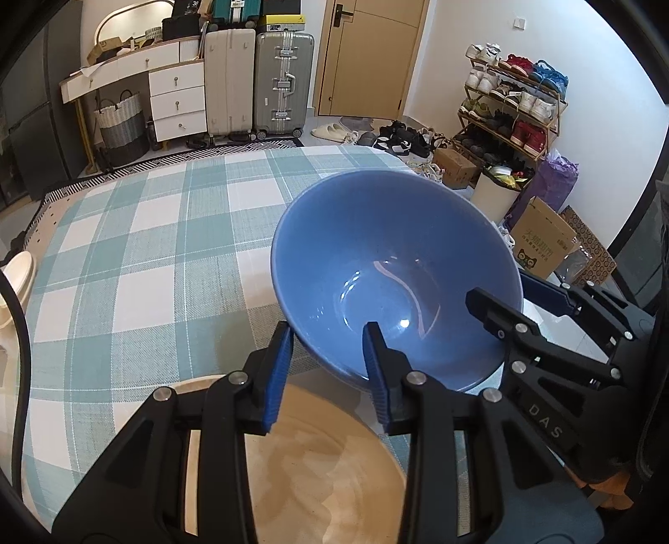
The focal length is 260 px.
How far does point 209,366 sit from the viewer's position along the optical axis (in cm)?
22.2

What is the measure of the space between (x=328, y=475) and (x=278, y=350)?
150 millimetres

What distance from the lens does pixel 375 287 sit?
0.748 ft

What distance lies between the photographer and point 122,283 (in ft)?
0.852

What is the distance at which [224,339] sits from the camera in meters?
0.245

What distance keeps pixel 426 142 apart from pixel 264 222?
82.71 inches

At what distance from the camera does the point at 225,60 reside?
1255 mm

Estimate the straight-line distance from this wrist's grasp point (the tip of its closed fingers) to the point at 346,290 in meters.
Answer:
0.092

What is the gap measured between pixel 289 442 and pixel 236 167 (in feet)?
1.580

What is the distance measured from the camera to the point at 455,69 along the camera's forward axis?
71.59 inches

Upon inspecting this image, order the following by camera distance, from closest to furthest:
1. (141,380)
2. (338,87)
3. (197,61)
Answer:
(141,380) < (197,61) < (338,87)

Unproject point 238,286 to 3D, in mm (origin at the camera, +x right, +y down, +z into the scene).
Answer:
(-106, 27, 292)

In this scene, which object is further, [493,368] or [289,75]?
[289,75]

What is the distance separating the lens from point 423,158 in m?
1.996

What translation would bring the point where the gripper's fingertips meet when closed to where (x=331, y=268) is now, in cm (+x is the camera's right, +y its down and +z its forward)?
(0.3, -3.0, 8.4)

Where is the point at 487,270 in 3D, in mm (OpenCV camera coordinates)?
(136, 7, 192)

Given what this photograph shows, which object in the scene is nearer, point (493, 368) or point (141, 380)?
point (493, 368)

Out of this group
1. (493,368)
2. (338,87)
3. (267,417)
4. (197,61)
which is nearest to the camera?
(267,417)

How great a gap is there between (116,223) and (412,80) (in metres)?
3.230

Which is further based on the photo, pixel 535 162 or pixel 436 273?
pixel 535 162

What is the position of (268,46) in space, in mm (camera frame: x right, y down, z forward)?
(-415, -1489, 1284)

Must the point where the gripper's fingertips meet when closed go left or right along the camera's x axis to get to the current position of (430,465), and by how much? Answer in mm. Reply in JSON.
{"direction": "right", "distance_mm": 27}

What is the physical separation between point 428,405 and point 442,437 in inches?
0.51

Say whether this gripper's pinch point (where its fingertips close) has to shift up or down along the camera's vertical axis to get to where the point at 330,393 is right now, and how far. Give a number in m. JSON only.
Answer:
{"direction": "down", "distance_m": 0.090}

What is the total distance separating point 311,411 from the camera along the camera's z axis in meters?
0.180

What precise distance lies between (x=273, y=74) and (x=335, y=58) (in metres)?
0.961

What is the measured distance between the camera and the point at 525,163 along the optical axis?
143.7 centimetres
